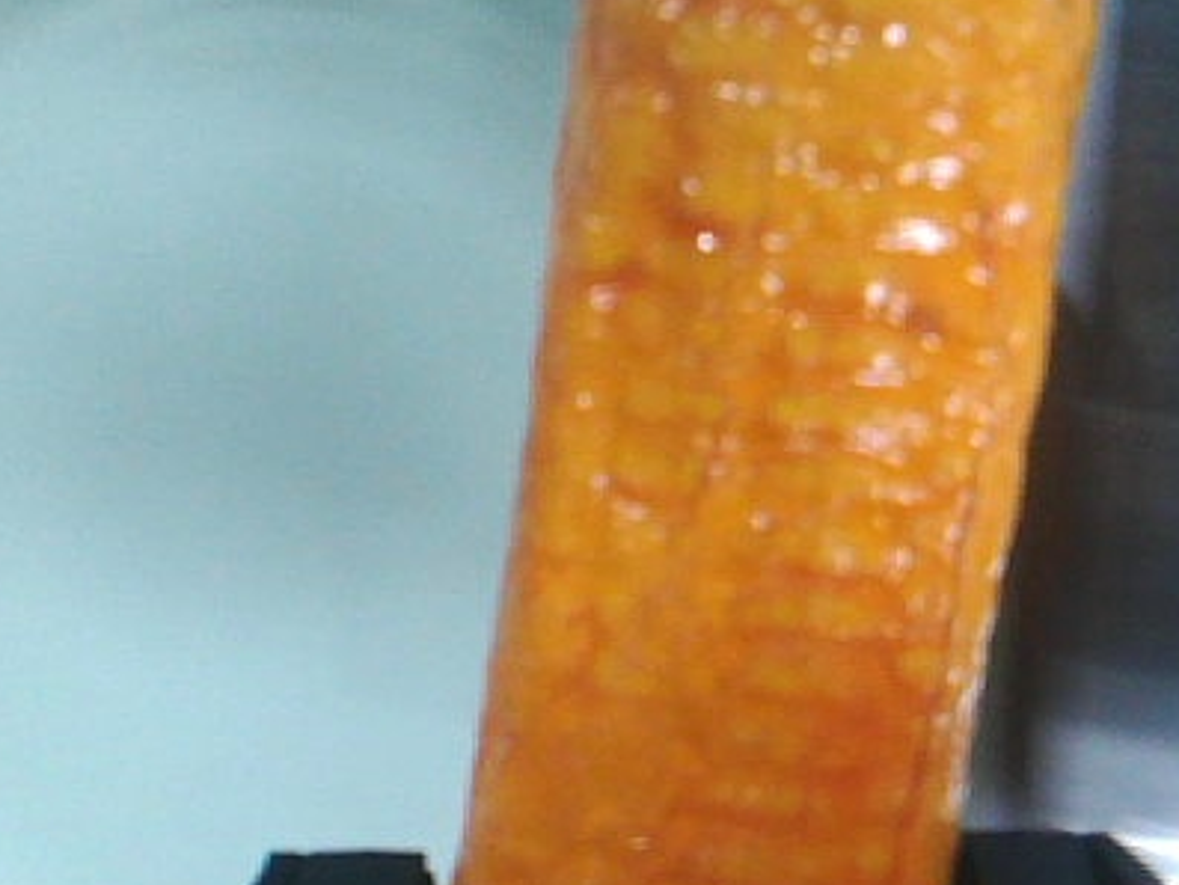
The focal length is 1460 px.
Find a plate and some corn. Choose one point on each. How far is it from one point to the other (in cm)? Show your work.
Plate: pixel (75, 476), depth ≈ 21.9 cm
Corn: pixel (785, 565), depth ≈ 9.5 cm
Gap across the image ≈ 9.6 cm
Depth gap = 21.9 - 9.5 = 12.4 cm
Total distance = sqrt(gap across the image^2 + depth gap^2) = sqrt(9.6^2 + 12.4^2) = 15.7 cm
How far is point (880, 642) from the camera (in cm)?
9.6
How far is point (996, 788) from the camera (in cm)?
17.0
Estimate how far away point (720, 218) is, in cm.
9.4
